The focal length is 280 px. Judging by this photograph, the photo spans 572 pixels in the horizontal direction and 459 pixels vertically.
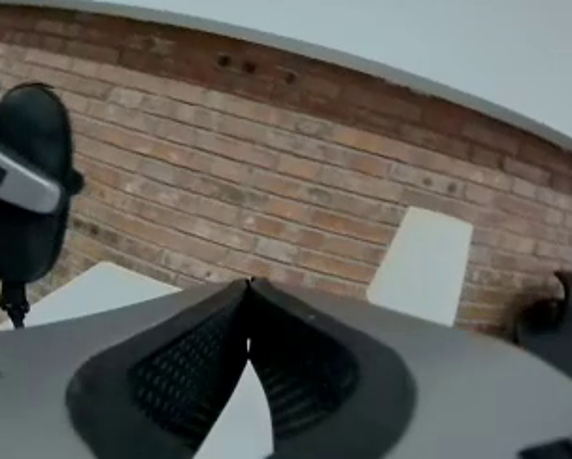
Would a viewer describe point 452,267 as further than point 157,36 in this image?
No

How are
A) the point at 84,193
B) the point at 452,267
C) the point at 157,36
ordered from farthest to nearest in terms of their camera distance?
1. the point at 84,193
2. the point at 157,36
3. the point at 452,267

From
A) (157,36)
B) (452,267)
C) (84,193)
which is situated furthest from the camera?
(84,193)

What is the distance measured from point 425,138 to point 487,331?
686 mm

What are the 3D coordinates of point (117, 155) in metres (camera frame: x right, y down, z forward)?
(-0.481, -0.189, 0.714)

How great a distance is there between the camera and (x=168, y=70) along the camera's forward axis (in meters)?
0.66

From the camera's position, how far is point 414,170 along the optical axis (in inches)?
29.78

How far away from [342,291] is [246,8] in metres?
0.78

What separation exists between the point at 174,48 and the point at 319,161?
20.58 inches

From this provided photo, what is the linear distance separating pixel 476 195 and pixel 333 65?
0.57 m

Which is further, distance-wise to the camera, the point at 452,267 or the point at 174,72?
the point at 174,72

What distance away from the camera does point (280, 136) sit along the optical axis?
0.72 m

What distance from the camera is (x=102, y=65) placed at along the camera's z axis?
64.5 cm

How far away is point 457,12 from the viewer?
0.53 metres

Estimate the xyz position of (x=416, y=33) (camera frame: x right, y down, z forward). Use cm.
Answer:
(32.5, -43.5, 53.8)

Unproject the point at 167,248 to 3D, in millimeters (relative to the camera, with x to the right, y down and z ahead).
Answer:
(-330, 64, 782)

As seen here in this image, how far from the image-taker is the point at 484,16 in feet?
1.74

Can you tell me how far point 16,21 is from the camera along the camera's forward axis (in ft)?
1.89

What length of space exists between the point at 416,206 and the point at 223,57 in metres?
0.68

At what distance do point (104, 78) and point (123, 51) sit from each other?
10.0 cm

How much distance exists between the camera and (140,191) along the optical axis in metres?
0.74

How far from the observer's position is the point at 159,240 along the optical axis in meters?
0.78

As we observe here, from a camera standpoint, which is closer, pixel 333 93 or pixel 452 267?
pixel 452 267
